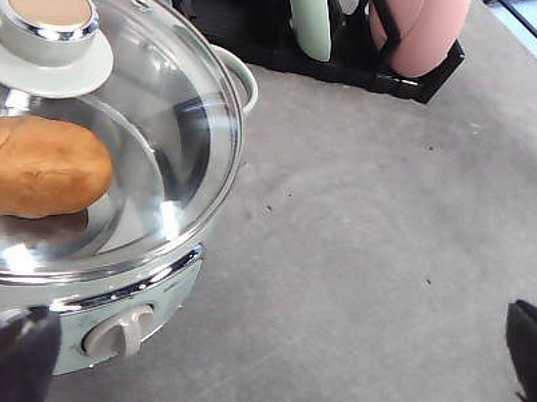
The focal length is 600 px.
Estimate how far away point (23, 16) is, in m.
0.287
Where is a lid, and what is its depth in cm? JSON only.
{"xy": [166, 115], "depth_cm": 43.7}
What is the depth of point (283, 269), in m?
0.508
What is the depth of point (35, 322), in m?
0.116
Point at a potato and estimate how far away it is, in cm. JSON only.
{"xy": [32, 167], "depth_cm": 35.1}
